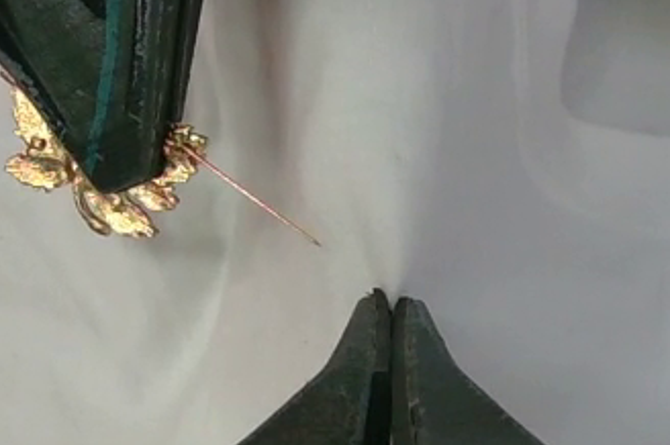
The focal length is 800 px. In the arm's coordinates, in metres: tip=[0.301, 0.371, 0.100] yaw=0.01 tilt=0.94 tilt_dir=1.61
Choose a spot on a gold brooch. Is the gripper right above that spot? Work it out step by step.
Gold brooch: at (115, 213)
Spot straight below the gripper: (407, 308)
Offset right in the picture: about -0.056 m
Offset up in the picture: about 0.023 m
Picture right, in the arm's axes = (cos(yaw), sin(yaw)) = (cos(0.01), sin(0.01)) = (1.000, 0.010)
Picture up, in the arm's axes = (-sin(yaw), cos(yaw)) = (-0.010, 1.000)
Move = offset right * picture right + offset up * picture up = -0.056 * (1.000, 0.010) + 0.023 * (-0.010, 1.000) = (-0.056, 0.022) m
Target = tip + move = (0.301, 0.371) + (-0.056, 0.022) = (0.245, 0.393) m
Distance to move = sqrt((-0.056)^2 + 0.022^2) = 0.060 m
Lined up (within 0.02 m)? 0.060 >= 0.02, so no
